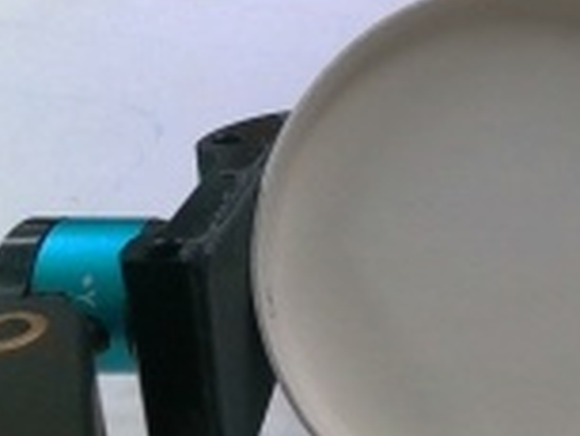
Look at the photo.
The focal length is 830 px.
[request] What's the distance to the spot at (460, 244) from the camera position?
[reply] 7.9 centimeters
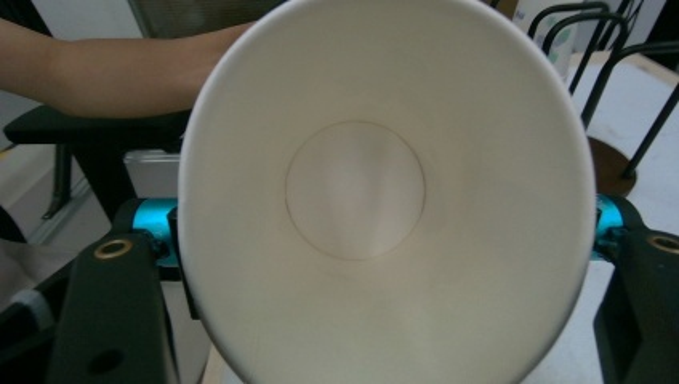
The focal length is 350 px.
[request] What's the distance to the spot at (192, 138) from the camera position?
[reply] 6.5 centimeters
